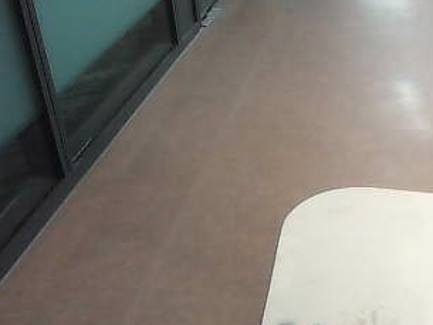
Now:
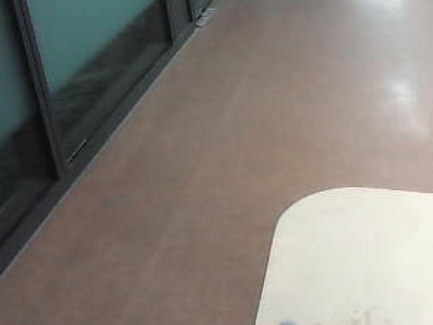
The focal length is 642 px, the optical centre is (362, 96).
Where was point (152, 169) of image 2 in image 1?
[157, 168]
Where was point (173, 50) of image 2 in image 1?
[179, 49]
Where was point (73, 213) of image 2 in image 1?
[78, 212]
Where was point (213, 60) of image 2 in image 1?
[218, 60]
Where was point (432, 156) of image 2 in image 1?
out of view
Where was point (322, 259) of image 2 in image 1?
[328, 258]
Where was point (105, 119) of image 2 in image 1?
[111, 119]
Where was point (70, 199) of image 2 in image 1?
[75, 198]
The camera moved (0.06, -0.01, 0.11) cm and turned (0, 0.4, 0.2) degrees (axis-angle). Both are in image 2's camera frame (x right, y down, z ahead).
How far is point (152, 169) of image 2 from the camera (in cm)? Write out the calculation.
In image 1: (157, 168)
Lens distortion: small
Without the rotation = (157, 168) rotated by (0, -0.4, -0.2) degrees = (152, 169)
Parallax in x = 152 - 152 = 0 px, too small to triangulate
Depth by eye: about 163.9 cm
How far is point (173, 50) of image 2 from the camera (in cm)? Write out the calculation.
In image 1: (179, 49)
Lens distortion: small
Without the rotation = (179, 49) rotated by (0, -0.4, -0.2) degrees = (174, 50)
Parallax in x = 174 - 173 = 1 px, too small to triangulate
Depth by eye: about 223.2 cm
